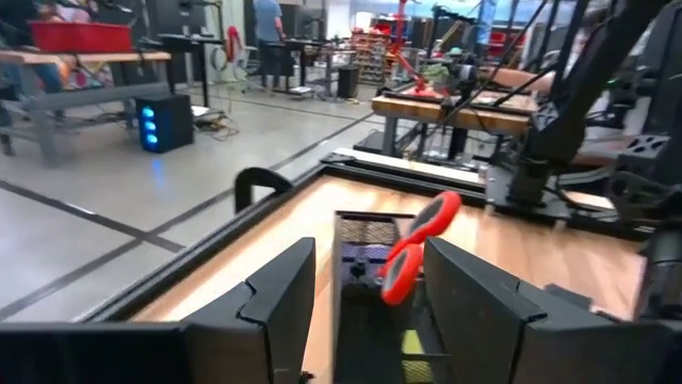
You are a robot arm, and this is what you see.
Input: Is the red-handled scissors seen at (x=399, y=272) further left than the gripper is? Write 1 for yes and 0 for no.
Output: 0
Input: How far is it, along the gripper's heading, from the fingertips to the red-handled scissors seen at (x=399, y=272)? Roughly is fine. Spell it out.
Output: seven centimetres
